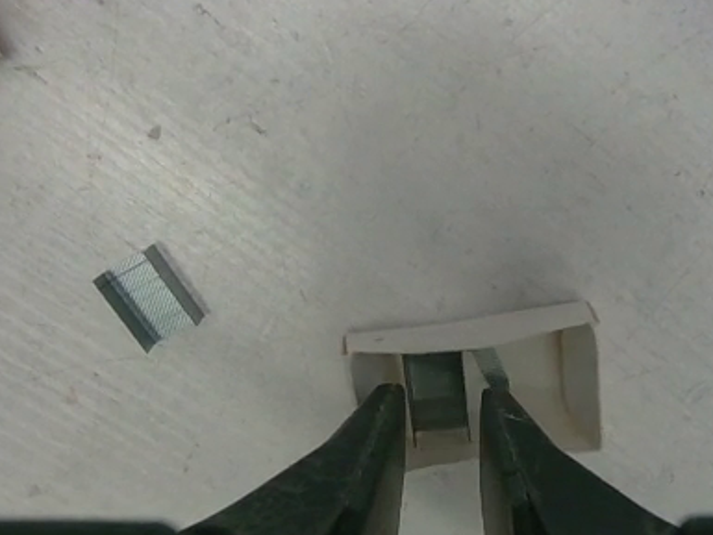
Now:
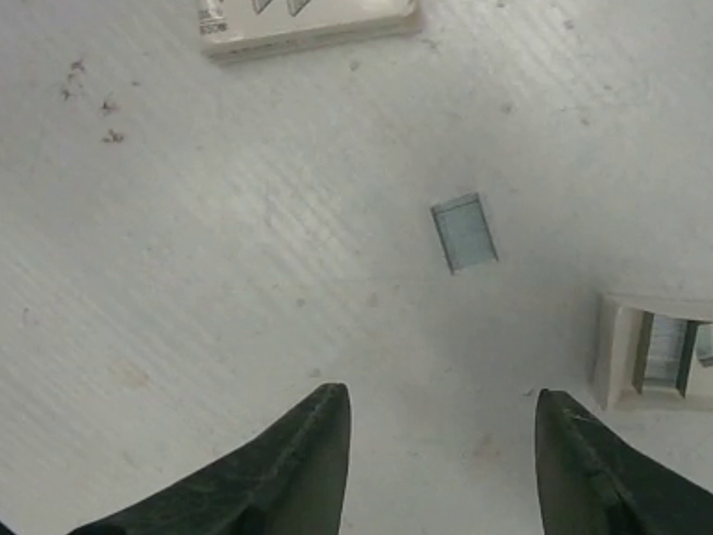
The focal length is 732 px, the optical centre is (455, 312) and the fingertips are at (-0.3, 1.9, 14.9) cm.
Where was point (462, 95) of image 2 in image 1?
[92, 127]
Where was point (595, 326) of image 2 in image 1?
[345, 374]
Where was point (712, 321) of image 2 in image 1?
[480, 345]
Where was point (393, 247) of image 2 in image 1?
[74, 328]
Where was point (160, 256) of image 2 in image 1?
out of view
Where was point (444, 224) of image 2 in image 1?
[125, 291]
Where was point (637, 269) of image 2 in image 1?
[382, 294]
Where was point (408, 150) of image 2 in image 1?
[48, 210]
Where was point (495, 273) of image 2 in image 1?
[207, 334]
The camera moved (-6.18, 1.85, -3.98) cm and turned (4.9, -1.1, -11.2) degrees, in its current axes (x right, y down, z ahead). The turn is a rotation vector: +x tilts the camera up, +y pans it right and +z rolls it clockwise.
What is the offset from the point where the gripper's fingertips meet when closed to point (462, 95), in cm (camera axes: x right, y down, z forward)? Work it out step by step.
Same point in image 1: (92, 127)
Lens distortion: small
Without the rotation = (92, 127) rotated by (-4.9, 1.1, 11.2) degrees = (152, 130)
Shift in x = 152 − 462 = -310 px
Pixels from centre = 152 − 455 = -303 px
Depth = (focal length × move right − pixels from centre × move ahead) / shift = (732 × (-6.18) − (-303) × (-3.98)) / (-310) = (-4523.76 − 1205.94) / (-310) = -5729.7 / (-310) = 18.5 cm
Right of the camera = (x − centre x) × depth / focal length = (462 − 455) × 18.5 / 732 = 0.2 cm
Down from the camera = (y − centre y) × depth / focal length = (95 − 312) × 18.5 / 732 = -5.5 cm
From the fingertips = (right, down, depth) − fingertips = (0.2, -5.5, 18.5) − (-0.3, 1.9, 14.9) = (0.5, -7.4, 3.6) cm
Between the fingers? no
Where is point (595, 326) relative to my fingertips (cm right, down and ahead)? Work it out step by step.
Same point in image 1: (345, 374)
Lens distortion: small
Without the rotation = (345, 374) rotated by (-4.9, 1.1, 11.2) degrees = (342, 416)
Shift in x = 342 − 595 = -253 px
Pixels from centre = 342 − 455 = -113 px
Depth = (focal length × move right − pixels from centre × move ahead) / shift = (732 × (-6.18) − (-113) × (-3.98)) / (-253) = (-4523.76 − 449.74) / (-253) = -4973.5 / (-253) = 19.7 cm
Right of the camera = (x − centre x) × depth / focal length = (595 − 455) × 19.7 / 732 = 3.8 cm
Down from the camera = (y − centre y) × depth / focal length = (326 − 312) × 19.7 / 732 = 0.4 cm
From the fingertips = (right, down, depth) − fingertips = (3.8, 0.4, 19.7) − (-0.3, 1.9, 14.9) = (4.1, -1.5, 4.8) cm
Between the fingers? no
